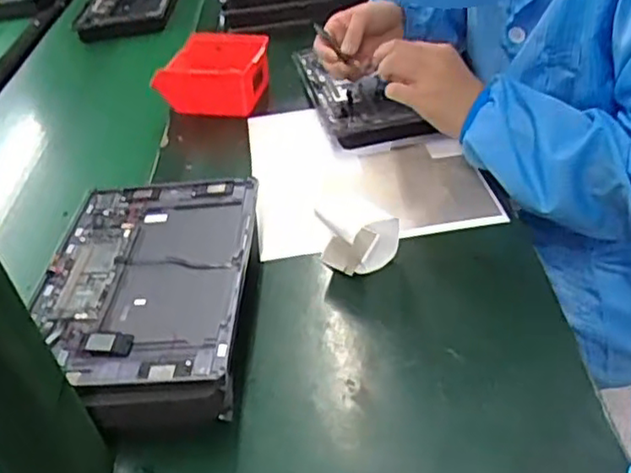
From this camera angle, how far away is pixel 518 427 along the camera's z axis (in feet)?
1.523

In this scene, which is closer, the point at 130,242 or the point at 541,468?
the point at 541,468

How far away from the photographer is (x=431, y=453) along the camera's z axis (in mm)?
456

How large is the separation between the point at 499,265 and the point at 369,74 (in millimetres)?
303

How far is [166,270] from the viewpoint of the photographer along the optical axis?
1.810 ft

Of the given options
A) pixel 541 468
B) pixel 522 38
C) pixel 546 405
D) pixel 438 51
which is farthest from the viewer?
pixel 522 38

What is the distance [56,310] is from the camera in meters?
0.517

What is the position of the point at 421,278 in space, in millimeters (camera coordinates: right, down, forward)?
(97, 38, 602)

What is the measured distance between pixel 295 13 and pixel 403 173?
0.531 m

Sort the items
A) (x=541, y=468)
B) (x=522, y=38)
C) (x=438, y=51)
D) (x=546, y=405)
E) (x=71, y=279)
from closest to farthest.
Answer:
(x=541, y=468) → (x=546, y=405) → (x=71, y=279) → (x=438, y=51) → (x=522, y=38)

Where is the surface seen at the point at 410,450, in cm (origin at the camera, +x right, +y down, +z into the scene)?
(6.6, 14.9, 45.8)

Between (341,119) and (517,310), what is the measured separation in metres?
0.316

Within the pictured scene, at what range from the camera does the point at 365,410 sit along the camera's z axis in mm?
486

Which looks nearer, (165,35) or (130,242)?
(130,242)

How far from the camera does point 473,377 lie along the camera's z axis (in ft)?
1.669

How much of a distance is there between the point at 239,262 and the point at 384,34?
1.418ft

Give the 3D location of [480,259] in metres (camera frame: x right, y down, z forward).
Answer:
(0.156, 0.022, 0.623)

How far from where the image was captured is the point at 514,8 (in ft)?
2.496

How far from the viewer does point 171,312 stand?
505 millimetres

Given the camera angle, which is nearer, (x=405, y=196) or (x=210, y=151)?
(x=405, y=196)

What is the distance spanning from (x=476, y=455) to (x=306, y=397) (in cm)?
13.0

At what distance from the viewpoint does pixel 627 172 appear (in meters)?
0.620

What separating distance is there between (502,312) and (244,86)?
1.434 feet
